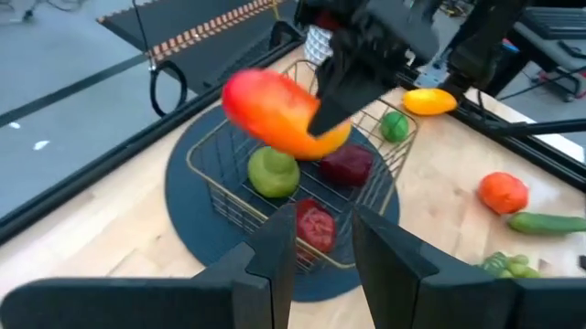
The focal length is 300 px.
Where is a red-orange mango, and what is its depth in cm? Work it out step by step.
Position in the image: (279, 111)
Endpoints: (230, 77), (332, 151)
Span in the image = sqrt((332 - 230)^2 + (151 - 77)^2) = 126 px
Real span: about 12.0 cm
Distance from the camera = focal length * real span / span in the image = 300 * 12.0 / 126 = 28.6 cm
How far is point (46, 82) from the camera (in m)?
1.532
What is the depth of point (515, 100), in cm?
246.2
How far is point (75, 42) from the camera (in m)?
1.738
